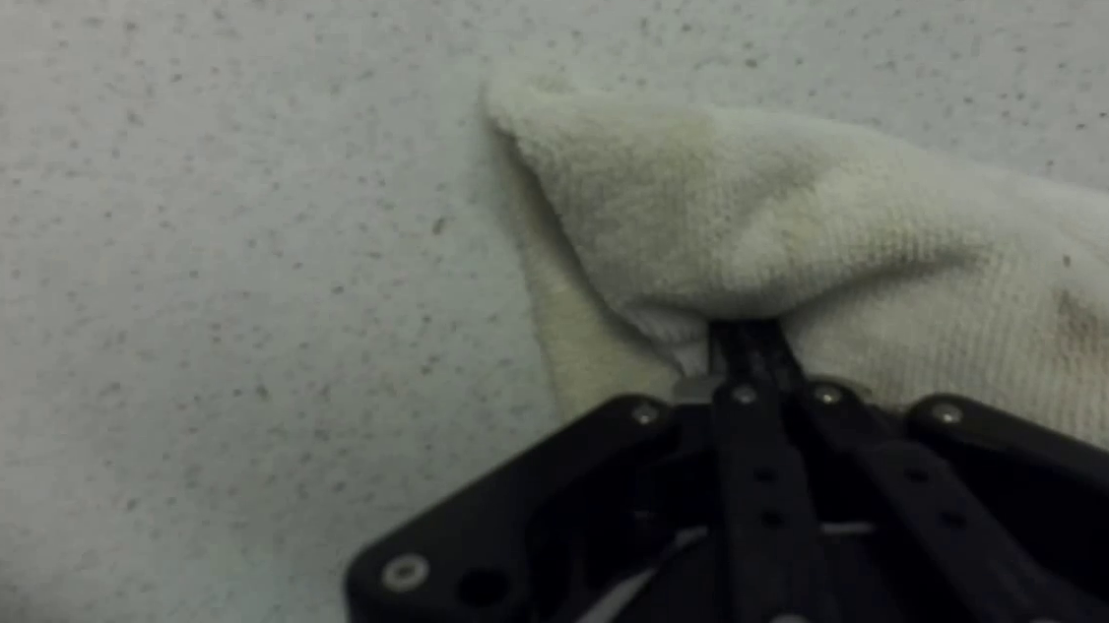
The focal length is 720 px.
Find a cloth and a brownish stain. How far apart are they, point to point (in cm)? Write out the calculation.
Cloth: at (840, 201), depth ~ 14.3 cm
Brownish stain: at (1081, 323), depth ~ 14.8 cm
Gap across the image ~ 5.6 cm
Depth gap = 14.8 - 14.3 = 0.5 cm
Distance = sqrt(gap across the image**2 + depth gap**2) = sqrt(5.6**2 + 0.5**2) = 5.6 cm
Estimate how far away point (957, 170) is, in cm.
15.0
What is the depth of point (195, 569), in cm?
19.0
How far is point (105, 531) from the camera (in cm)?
18.7
